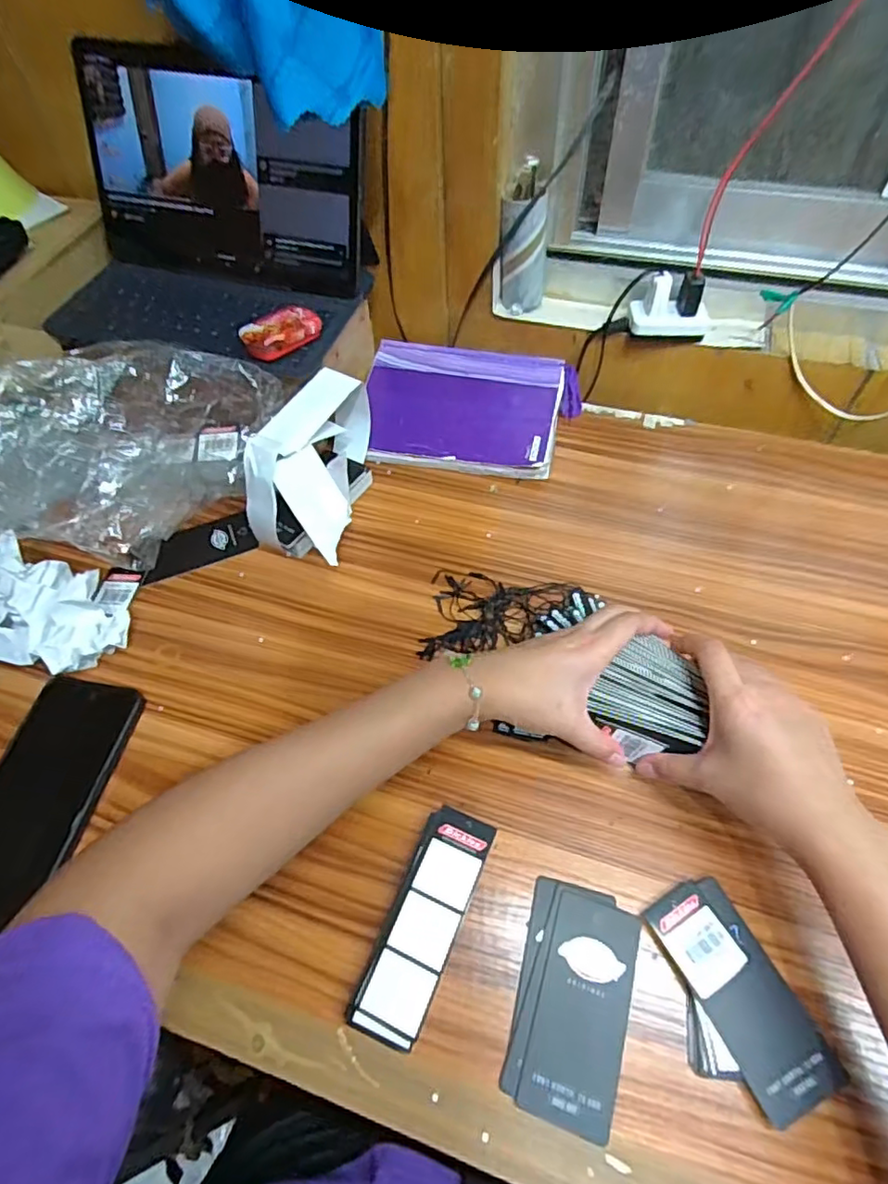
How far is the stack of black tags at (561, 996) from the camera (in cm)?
34.2
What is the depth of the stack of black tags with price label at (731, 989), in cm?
33.5
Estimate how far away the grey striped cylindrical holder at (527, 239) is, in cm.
56.9
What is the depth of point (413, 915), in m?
0.35
